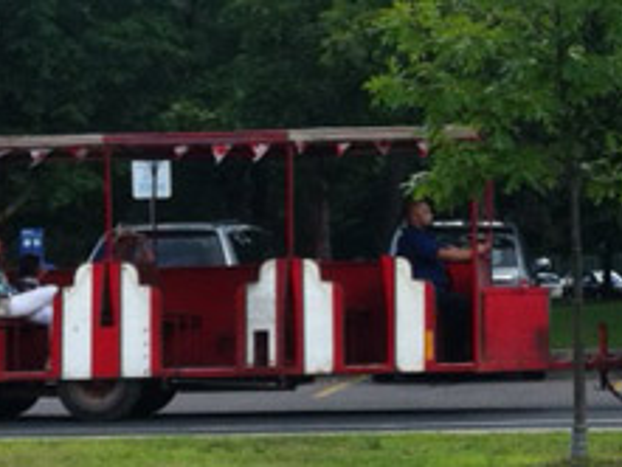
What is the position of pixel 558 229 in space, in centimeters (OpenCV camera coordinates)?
(483, -8, 6769)

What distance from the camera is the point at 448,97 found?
16.9m

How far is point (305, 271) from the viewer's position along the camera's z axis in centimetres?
2348

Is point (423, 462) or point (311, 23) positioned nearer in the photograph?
point (423, 462)

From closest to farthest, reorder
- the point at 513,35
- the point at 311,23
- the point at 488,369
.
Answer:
the point at 513,35
the point at 488,369
the point at 311,23

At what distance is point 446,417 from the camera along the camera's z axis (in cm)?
2281

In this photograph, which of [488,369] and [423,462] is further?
[488,369]

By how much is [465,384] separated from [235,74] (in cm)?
1968

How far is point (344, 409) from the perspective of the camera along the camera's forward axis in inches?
992

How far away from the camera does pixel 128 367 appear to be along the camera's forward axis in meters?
23.4

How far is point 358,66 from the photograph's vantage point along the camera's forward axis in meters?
44.1

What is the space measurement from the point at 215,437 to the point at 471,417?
114 inches

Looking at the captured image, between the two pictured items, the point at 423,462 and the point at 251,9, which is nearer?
the point at 423,462

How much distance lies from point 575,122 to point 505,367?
6688mm

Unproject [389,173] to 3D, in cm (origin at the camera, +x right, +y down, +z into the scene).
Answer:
(75, -58, 3316)

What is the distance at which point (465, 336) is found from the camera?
23.6 m

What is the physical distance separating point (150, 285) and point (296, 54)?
23.5m

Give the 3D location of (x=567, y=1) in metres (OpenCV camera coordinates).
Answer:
(1.21, -1.09, 16.35)

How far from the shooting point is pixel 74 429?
22389 mm

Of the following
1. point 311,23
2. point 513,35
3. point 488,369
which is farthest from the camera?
point 311,23

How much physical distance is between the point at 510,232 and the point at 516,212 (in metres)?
21.6

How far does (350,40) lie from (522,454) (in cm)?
2587

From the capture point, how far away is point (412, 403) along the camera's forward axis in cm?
2586
